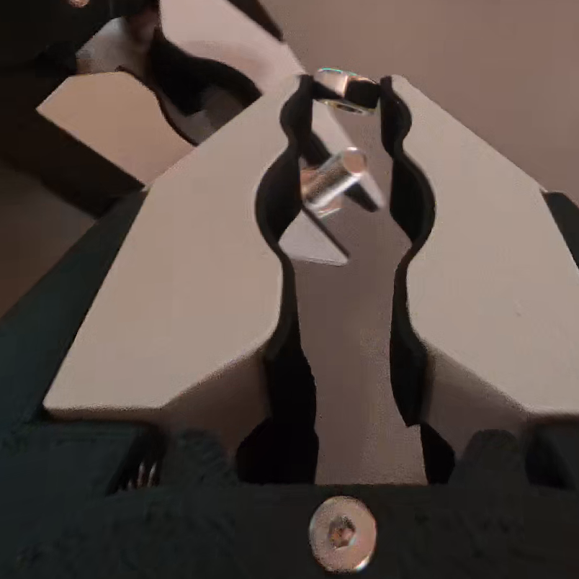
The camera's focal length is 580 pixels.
For point <404, 63> versus point <14, 426>, the deeper object is point <404, 63>.
From the viewpoint of this photo, point <559, 238> is 3.3 inches away.
From the viewpoint of this photo, point <164, 94> is 8.2 inches away.
The distance from the camera to point <321, 447> is 9.6 inches.
